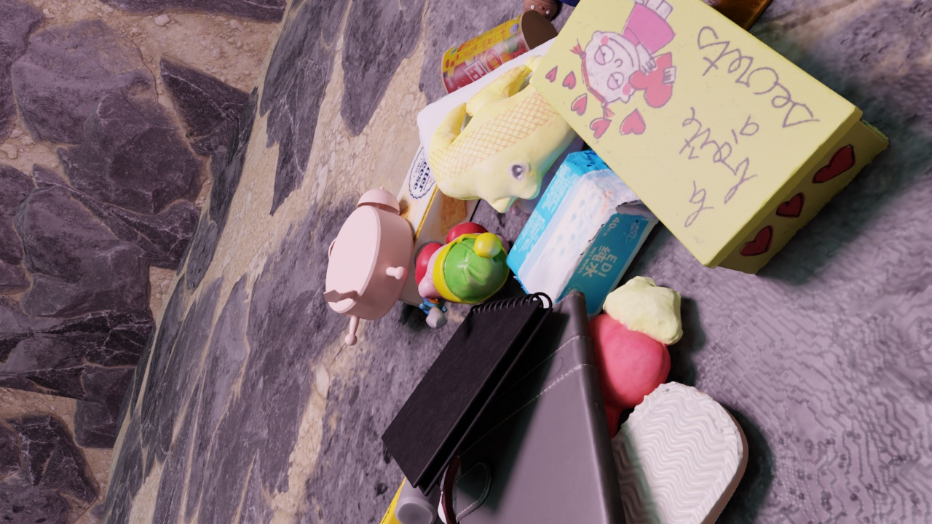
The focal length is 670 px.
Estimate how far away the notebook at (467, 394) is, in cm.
58.4
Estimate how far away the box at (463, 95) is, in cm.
68.6
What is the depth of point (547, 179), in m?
0.619
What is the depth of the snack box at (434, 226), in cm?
82.1
